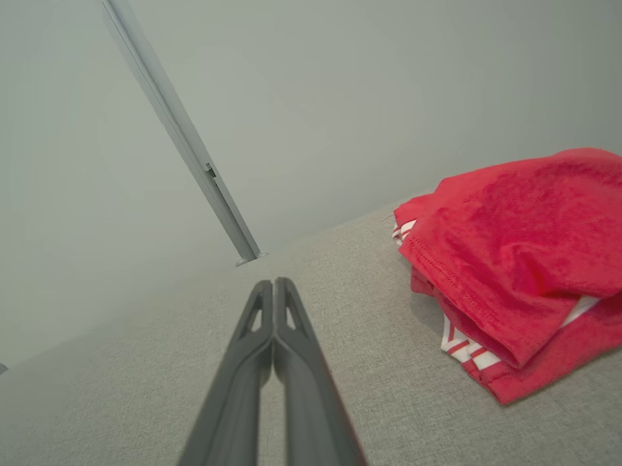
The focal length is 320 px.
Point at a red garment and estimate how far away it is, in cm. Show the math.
Pixel: (533, 258)
Opposite edges: (506, 163), (603, 353)
Size in pixels = sqrt((603 - 506)^2 + (353 - 163)^2) = 213 px
Physical size: about 14.9 cm
Depth = focal length * physical size / size in pixels = 320 * 14.9 / 213 = 22.4 cm
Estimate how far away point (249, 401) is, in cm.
6.6
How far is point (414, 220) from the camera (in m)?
0.293
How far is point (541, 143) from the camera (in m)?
0.684
